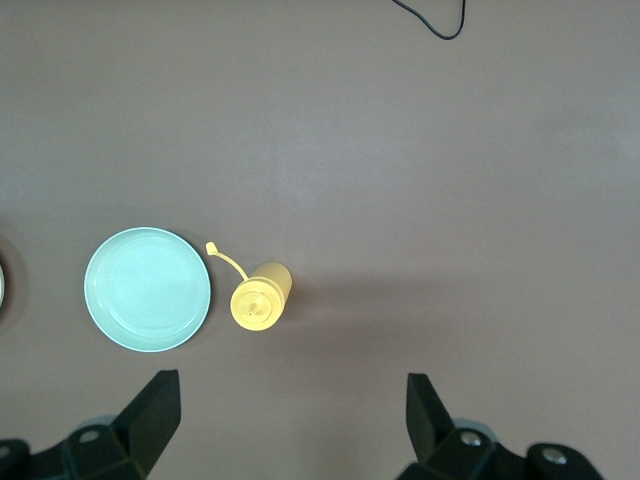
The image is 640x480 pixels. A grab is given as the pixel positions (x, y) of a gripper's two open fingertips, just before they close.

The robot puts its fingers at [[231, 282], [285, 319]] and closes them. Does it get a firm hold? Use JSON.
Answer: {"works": true}

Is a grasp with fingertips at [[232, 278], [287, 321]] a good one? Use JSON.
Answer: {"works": true}

